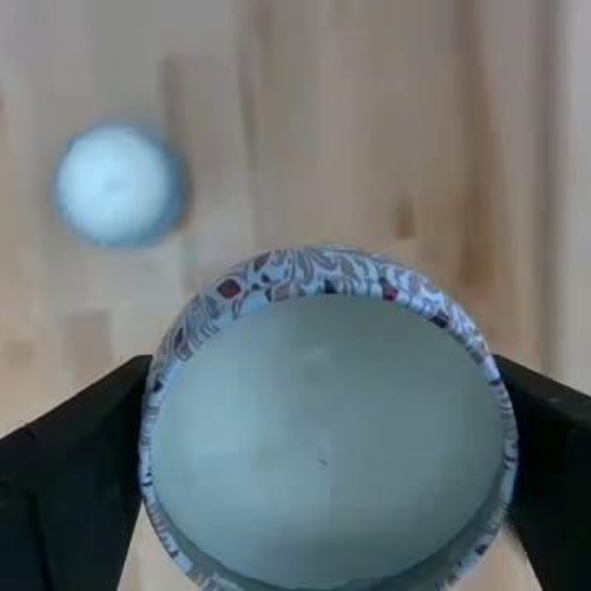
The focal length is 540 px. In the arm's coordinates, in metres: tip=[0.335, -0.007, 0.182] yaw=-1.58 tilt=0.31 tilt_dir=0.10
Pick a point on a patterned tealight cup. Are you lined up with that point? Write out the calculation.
Patterned tealight cup: at (327, 434)
Spot straight below the gripper: (326, 388)
Gap right in the picture ≈ -0.002 m
Gap up in the picture ≈ -0.003 m
Picture right, in the arm's axes = (cos(yaw), sin(yaw)) = (cos(-1.58), sin(-1.58)) = (-0.009, -1.000)
Picture up, in the arm's axes = (-sin(yaw), cos(yaw)) = (1.000, -0.009)
Move = gap right × picture right + gap up × picture up = -0.002 × (-0.009, -1.000) + (-0.003) × (1.000, -0.009) = (-0.003, 0.002) m
New position = tip + move = (0.335, -0.007) + (-0.003, 0.002) = (0.332, -0.005) m
Length of the move = √((-0.003)² + 0.002²) = 0.004 m
Lined up (within 0.02 m)? 0.004 < 0.02, so yes
